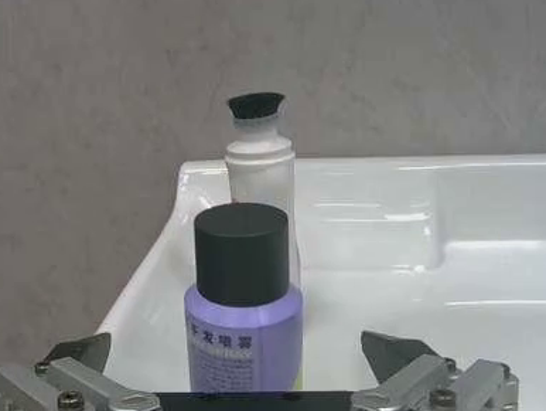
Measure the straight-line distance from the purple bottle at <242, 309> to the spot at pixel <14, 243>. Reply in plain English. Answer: A straight line from the purple bottle at <242, 309> to the spot at pixel <14, 243> would be 41.7 centimetres long.
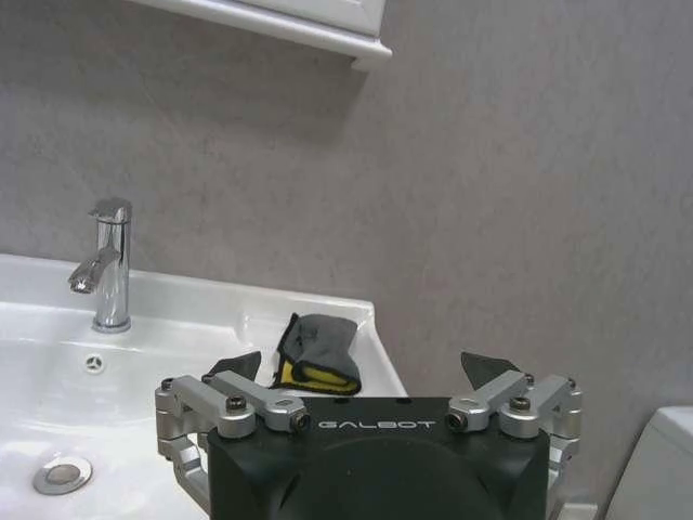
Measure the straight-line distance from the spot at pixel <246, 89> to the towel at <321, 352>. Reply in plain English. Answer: A straight line from the spot at pixel <246, 89> to the towel at <321, 352> would be 38.5 centimetres long.
